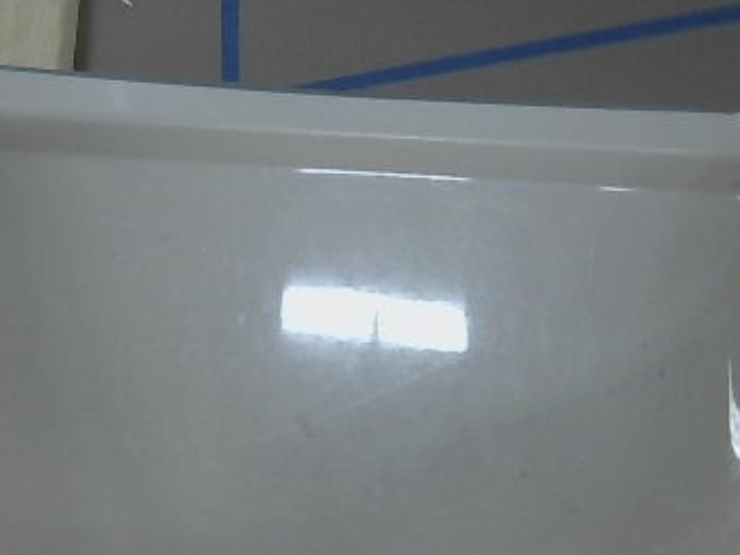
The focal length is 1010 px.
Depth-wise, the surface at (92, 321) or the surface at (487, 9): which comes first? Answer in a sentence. In the depth comparison of the surface at (92, 321) and the surface at (487, 9), the closer one is the surface at (92, 321).
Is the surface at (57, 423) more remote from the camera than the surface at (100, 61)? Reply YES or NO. NO
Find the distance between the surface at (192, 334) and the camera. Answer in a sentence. The distance between the lens and the surface at (192, 334) is 24.7 cm.
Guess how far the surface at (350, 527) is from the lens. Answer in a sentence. The estimated depth of the surface at (350, 527) from the camera is 23.0 cm.
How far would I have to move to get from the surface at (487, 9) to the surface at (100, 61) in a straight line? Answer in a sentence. The vector from the surface at (487, 9) to the surface at (100, 61) has a length of 21.6 cm.
